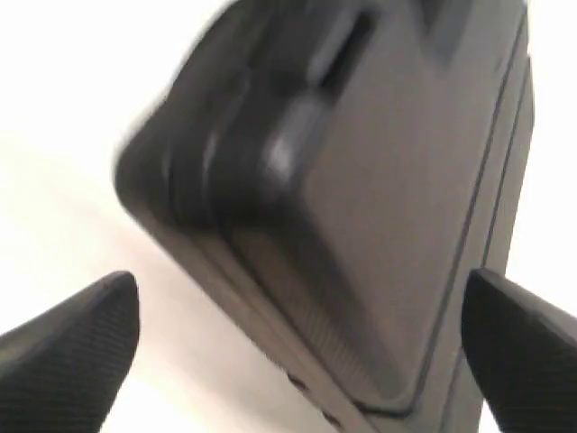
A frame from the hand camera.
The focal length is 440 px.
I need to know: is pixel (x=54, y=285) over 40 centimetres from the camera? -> No.
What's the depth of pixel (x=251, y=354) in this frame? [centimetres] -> Roughly 27.1 centimetres.
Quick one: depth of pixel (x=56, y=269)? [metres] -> Roughly 0.296 metres.
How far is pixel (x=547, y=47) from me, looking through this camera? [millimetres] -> Roughly 461 millimetres.
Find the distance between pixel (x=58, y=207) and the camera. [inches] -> Roughly 12.6 inches.
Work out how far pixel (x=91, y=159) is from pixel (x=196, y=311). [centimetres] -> Roughly 15.1 centimetres.
